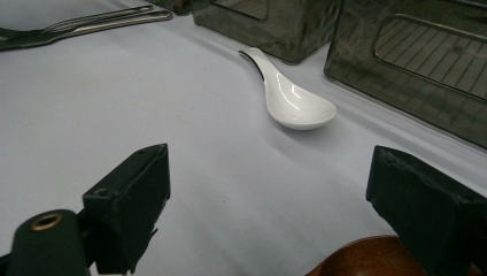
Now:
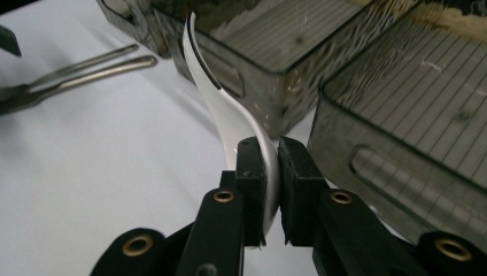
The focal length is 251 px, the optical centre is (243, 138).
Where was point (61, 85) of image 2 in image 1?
[75, 30]
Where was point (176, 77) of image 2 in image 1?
[193, 27]
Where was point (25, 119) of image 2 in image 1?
[38, 53]
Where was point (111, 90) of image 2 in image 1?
[129, 34]
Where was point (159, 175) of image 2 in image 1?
[183, 89]
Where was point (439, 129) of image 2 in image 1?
[437, 58]
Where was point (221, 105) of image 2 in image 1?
out of view
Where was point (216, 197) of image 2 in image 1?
on the gripper
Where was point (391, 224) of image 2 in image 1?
[410, 115]
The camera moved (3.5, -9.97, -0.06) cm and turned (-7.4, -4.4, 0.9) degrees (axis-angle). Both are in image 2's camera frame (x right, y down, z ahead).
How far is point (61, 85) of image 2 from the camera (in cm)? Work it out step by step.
Same point in image 1: (75, 30)
Lens distortion: small
With the camera's turn undone = (75, 30) rotated by (7.4, 4.4, -0.9) degrees = (90, -2)
Disparity in y = -2 - 85 = -87 px
Pixels from centre = -2 - 138 = -140 px
Depth = (focal length · move down - pixels from centre · move ahead) / disparity = (251 · (-9.97) - (-140) · (-0.06)) / (-87) = (-2502.47 - 8.4) / (-87) = -2510.87 / (-87) = 28.9 cm
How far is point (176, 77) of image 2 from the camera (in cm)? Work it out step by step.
Same point in image 1: (193, 27)
Lens distortion: small
With the camera's turn undone = (193, 27) rotated by (7.4, 4.4, -0.9) degrees = (208, -12)
Disparity in y = -12 - 77 = -89 px
Pixels from centre = -12 - 138 = -150 px
Depth = (focal length · move down - pixels from centre · move ahead) / disparity = (251 · (-9.97) - (-150) · (-0.06)) / (-89) = (-2502.47 - 9) / (-89) = -2511.47 / (-89) = 28.2 cm
